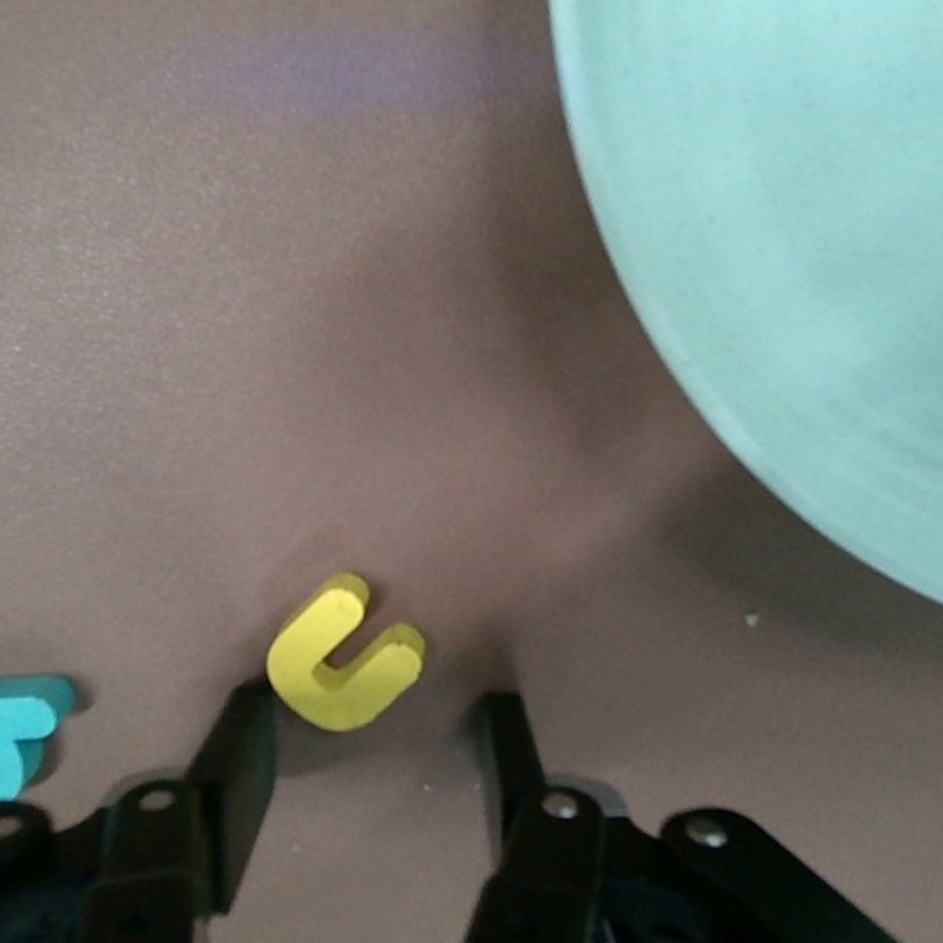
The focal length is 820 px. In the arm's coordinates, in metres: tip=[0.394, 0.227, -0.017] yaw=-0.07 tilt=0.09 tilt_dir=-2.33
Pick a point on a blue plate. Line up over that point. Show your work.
Blue plate: at (842, 130)
Where the gripper would land: (382, 736)
Offset right in the image ≈ 0.075 m
Offset up in the image ≈ 0.112 m
Image right, in the arm's axes = (cos(yaw), sin(yaw)) = (cos(-0.07), sin(-0.07)) = (0.998, -0.070)
Image up, in the arm's axes = (-sin(yaw), cos(yaw)) = (0.070, 0.998)
Move = offset right * image right + offset up * image up = 0.075 * (0.998, -0.070) + 0.112 * (0.070, 0.998) = (0.083, 0.107) m
Goal = tip + move = (0.394, 0.227) + (0.083, 0.107) = (0.477, 0.334) m
Length of the move = sqrt(0.083^2 + 0.107^2) = 0.135 m
Lined up before the move (within 0.02 m)? 0.135 >= 0.02, so no
